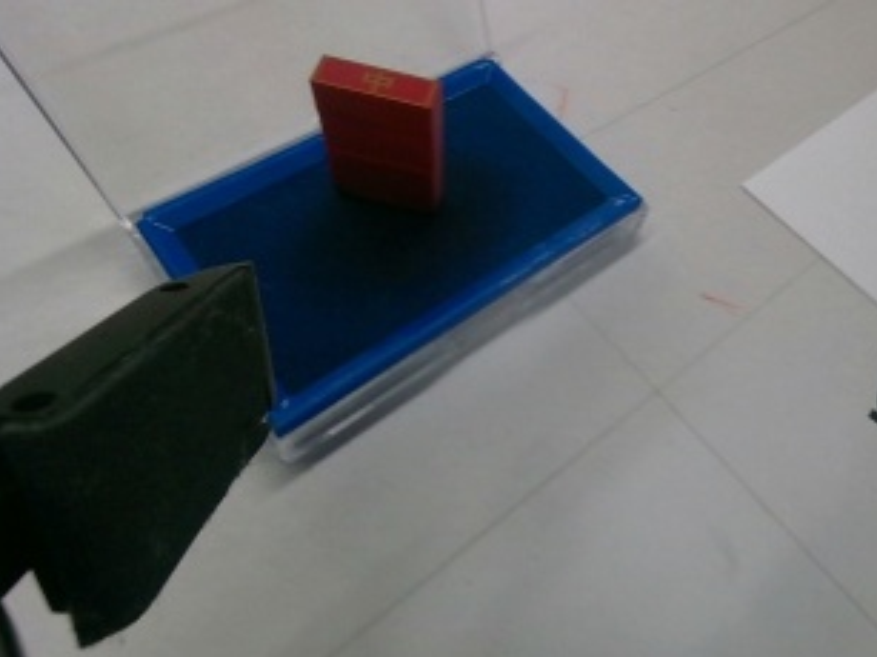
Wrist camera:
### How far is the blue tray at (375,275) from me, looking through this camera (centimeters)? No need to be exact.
It's about 18 cm away.

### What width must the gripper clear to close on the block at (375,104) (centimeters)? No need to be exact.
Around 3 cm across.

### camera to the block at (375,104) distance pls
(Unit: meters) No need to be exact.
It's 0.16 m away.

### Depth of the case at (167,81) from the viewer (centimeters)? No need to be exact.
Estimated at 23 cm.

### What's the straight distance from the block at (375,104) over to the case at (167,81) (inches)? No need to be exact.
approx 5 in

